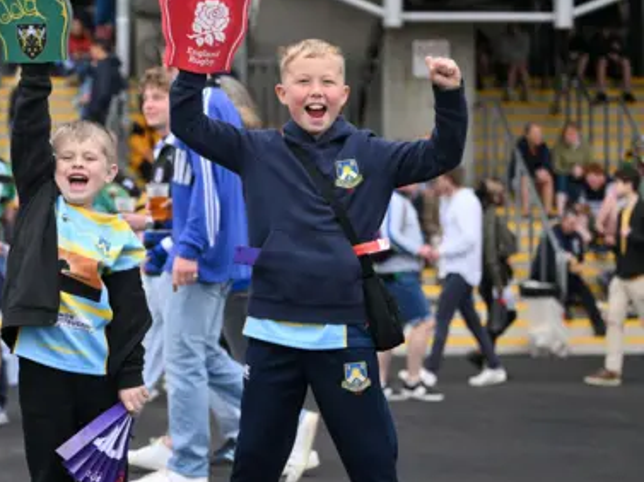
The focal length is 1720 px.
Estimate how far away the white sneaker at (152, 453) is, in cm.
870.3
